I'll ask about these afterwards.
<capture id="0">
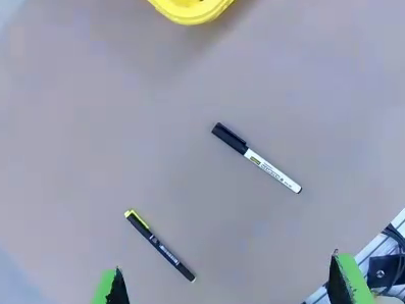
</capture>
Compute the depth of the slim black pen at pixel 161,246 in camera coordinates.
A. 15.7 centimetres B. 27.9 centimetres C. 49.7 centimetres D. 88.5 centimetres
C
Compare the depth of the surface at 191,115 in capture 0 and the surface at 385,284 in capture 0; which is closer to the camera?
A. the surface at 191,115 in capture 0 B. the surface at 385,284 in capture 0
A
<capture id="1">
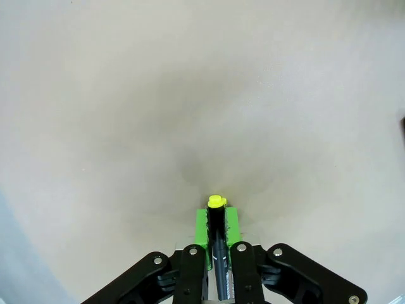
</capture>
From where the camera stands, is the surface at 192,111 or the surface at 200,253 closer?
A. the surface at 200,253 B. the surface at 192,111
A
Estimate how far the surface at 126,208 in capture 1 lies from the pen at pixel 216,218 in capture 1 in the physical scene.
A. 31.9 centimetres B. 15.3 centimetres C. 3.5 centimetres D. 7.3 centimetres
D
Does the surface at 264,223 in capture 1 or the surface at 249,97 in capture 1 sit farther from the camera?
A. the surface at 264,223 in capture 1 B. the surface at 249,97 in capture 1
A
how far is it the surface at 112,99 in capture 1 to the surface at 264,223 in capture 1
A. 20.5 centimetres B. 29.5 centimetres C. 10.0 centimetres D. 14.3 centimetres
D
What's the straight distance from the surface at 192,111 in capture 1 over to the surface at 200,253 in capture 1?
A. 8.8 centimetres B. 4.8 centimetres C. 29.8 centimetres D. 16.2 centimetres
A
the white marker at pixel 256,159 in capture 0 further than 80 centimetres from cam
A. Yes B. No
B
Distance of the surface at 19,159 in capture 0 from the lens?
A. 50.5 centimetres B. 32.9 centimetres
A
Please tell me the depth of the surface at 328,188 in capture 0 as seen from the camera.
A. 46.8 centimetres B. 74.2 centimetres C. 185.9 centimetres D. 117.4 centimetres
A
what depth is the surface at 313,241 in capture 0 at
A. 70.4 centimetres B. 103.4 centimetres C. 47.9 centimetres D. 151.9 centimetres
C
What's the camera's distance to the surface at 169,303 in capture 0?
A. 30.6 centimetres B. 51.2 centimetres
B
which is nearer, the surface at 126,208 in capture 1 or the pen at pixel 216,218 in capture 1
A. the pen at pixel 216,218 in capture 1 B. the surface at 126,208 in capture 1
A
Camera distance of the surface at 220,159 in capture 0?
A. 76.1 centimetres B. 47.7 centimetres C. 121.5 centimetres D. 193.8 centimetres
B
